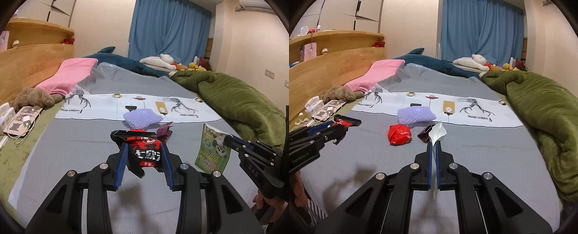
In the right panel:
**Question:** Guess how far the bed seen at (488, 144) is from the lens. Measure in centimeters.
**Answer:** About 34.3 cm from the camera.

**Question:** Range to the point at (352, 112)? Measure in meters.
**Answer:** 0.463 m.

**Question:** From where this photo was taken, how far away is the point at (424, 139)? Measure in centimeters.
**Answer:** It's roughly 35.2 cm from the lens.

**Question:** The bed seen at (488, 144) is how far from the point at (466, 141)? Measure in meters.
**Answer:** That's roughly 0.081 m.

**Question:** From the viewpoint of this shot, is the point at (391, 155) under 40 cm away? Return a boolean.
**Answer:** True

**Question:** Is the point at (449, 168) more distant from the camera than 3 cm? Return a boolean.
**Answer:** True

